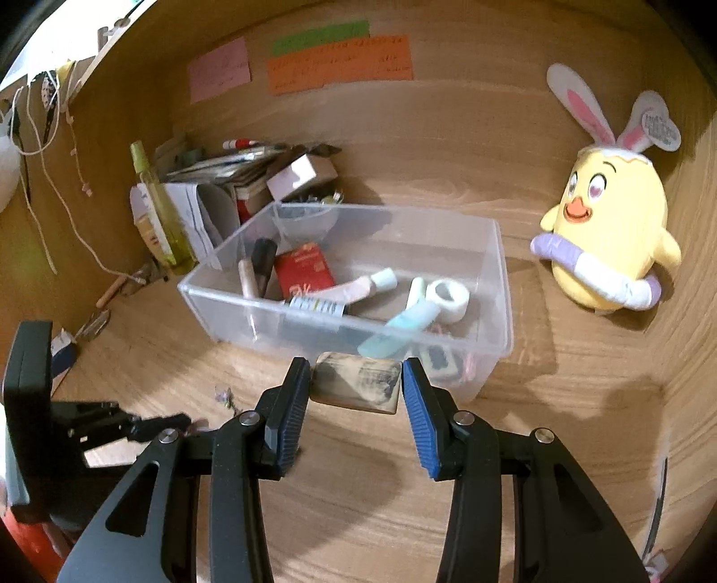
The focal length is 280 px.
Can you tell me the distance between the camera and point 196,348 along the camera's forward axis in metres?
0.258

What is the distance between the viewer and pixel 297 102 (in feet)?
1.046

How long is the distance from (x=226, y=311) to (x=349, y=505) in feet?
0.568

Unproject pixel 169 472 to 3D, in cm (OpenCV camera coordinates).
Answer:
(-4.7, 4.4, 4.8)

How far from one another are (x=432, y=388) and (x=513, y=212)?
33.2 centimetres

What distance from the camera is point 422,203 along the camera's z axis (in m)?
0.367

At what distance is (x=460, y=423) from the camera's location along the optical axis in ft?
0.241

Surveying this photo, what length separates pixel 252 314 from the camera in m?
0.196

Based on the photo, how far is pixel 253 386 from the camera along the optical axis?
0.720ft

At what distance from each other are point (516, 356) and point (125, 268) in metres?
0.606

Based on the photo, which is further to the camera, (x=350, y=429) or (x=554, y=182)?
(x=554, y=182)

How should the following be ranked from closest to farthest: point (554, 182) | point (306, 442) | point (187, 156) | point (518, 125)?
point (306, 442) → point (518, 125) → point (554, 182) → point (187, 156)

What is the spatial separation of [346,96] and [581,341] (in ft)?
1.316

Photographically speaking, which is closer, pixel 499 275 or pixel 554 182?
pixel 499 275

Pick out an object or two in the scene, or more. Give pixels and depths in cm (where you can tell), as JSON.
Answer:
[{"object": "tan rounded block", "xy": [356, 381], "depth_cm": 11.7}, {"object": "yellow plush chick", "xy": [610, 233]}, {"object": "clear plastic bin", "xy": [500, 269]}]

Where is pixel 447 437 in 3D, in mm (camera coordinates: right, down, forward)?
(27, 40, 69)

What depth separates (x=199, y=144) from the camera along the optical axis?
0.407m

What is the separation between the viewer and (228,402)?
0.208 meters
